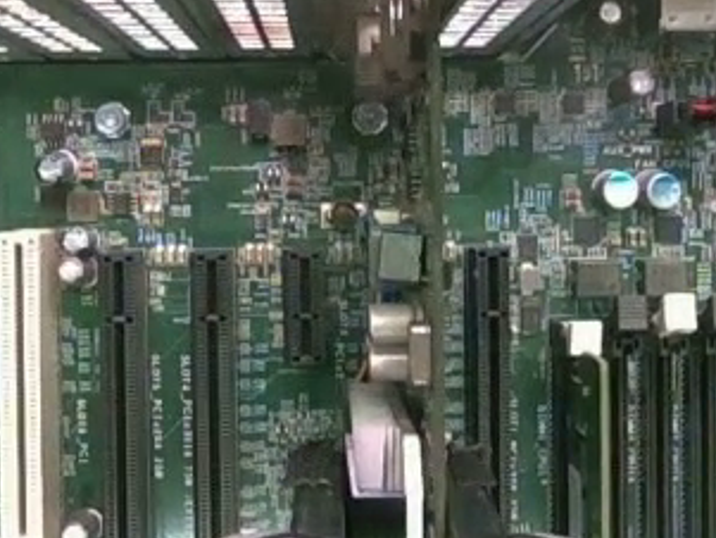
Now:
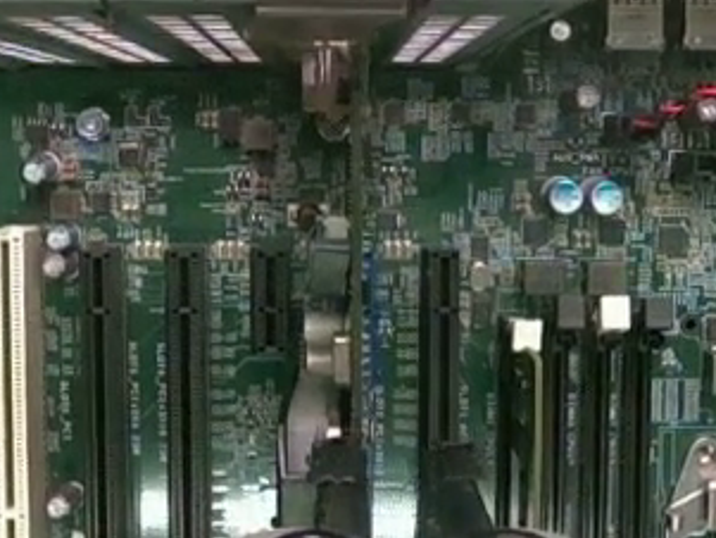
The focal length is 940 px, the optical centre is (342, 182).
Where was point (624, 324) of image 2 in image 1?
[689, 325]
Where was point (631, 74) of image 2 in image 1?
[683, 61]
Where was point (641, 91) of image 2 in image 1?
[694, 78]
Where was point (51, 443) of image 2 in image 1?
[66, 467]
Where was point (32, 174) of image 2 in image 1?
[47, 173]
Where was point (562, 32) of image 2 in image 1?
[612, 13]
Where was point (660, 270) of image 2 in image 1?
out of view
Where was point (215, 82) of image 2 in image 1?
[242, 74]
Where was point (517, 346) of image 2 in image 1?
[575, 350]
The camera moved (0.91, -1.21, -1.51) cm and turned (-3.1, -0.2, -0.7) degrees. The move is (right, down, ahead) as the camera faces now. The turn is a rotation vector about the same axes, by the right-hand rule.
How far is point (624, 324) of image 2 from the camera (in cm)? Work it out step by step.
In image 1: (689, 325)
Lens distortion: small
With the camera's turn undone = (689, 325) rotated by (3.1, 0.2, 0.7) degrees = (689, 278)
Parallax in x = 689 − 624 = 65 px
Pixels from centre = 689 − 342 = 347 px
Depth = (focal length × move right − pixels from centre × move ahead) / parallax = (940 × 0.91 − 347 × (-1.51)) / 65 = (855.4 − (-523.97)) / 65 = 1379.37 / 65 = 21.2 cm
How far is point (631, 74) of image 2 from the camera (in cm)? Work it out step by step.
In image 1: (683, 61)
Lens distortion: small
With the camera's turn undone = (683, 61) rotated by (3.1, 0.2, 0.7) degrees = (691, 13)
Parallax in y = 13 − 74 = -61 px
Pixels from centre = 13 − 182 = -169 px
Depth = (focal length × move down − pixels from centre × move ahead) / parallax = (940 × (-1.21) − (-169) × (-1.51)) / (-61) = (-1137.4 − 255.19) / (-61) = -1392.59 / (-61) = 22.8 cm
